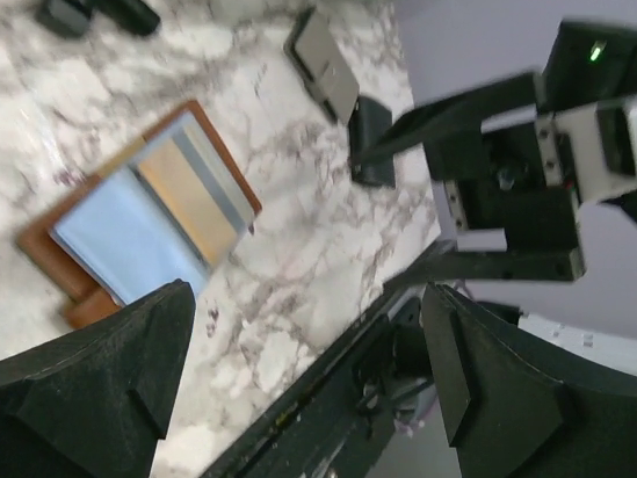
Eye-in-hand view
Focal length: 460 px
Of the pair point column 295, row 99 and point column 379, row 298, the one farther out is point column 379, row 298.
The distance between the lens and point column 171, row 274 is 0.288 metres.
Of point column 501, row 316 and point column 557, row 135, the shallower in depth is point column 557, row 135.
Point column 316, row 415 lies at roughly 0.422 metres from the camera.
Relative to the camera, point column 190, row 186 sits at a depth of 0.310 metres.
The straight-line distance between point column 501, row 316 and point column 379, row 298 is 0.141 metres.
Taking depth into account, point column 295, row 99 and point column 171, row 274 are 0.237 metres apart.
